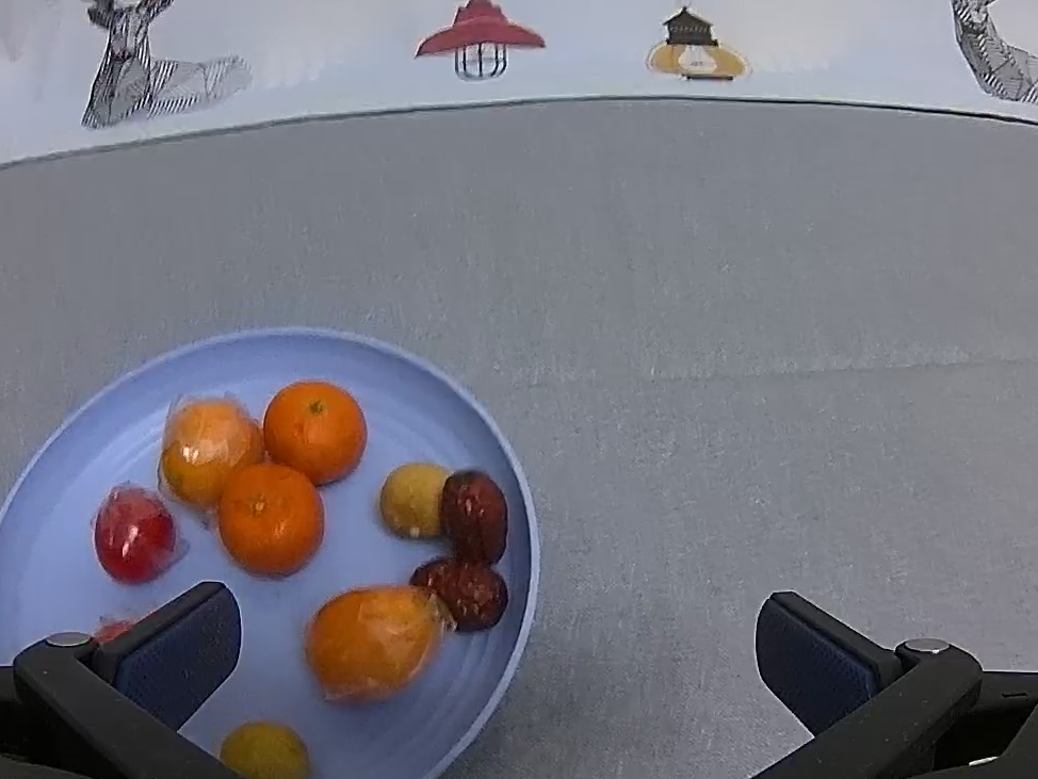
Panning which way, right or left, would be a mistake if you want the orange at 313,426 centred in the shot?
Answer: right
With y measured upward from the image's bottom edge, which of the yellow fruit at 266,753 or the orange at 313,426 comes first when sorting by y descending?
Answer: the orange
